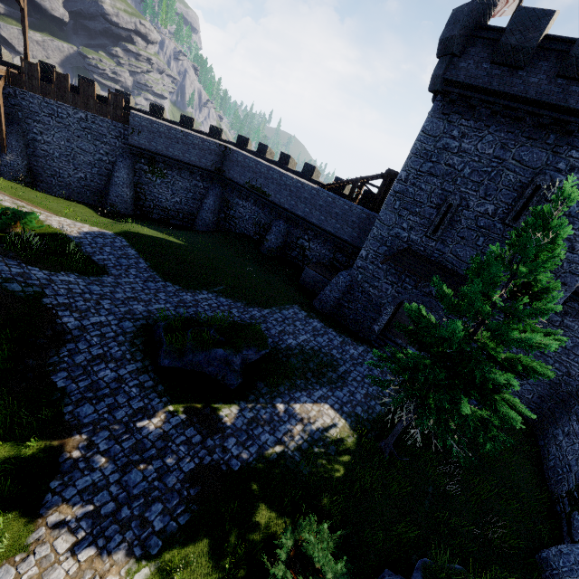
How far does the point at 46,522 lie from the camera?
6.84 m

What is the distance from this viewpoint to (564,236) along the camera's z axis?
725 cm

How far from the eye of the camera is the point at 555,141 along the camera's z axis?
41.2ft

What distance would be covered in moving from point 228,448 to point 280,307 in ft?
32.1

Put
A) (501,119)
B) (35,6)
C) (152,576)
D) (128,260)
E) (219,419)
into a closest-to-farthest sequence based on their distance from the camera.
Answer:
(152,576) → (219,419) → (501,119) → (128,260) → (35,6)

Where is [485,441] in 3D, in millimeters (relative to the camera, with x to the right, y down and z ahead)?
(5883, 4579, 8695)

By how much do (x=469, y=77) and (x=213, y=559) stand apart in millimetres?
20357

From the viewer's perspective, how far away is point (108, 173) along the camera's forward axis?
88.3ft

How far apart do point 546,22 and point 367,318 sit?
15.4m

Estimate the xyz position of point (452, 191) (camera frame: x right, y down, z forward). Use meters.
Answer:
(8.48, -5.10, 15.04)

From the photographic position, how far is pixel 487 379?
741 cm

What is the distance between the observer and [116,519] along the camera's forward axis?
287 inches

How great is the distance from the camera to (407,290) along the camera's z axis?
685 inches

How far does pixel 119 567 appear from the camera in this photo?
260 inches

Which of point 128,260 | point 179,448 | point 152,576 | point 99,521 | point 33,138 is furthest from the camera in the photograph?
point 33,138

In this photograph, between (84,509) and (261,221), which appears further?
(261,221)

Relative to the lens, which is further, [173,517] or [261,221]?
[261,221]

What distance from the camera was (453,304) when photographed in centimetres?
889

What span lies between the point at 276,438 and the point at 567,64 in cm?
1821

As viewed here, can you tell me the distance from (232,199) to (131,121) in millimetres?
10337

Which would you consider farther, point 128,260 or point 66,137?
point 66,137

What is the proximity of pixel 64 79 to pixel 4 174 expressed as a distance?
30.9 feet

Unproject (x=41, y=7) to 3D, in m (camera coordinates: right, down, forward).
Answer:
(-63.05, -71.55, 73.50)
